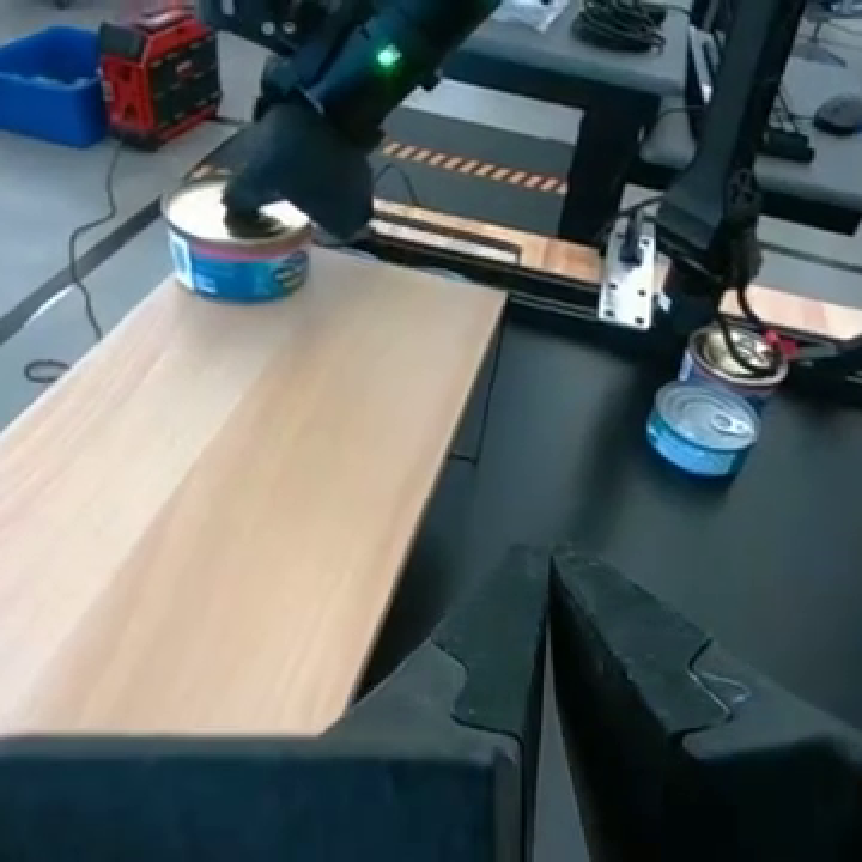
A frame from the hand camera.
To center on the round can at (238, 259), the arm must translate left.
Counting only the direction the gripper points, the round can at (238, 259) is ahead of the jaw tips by 34.7 cm.
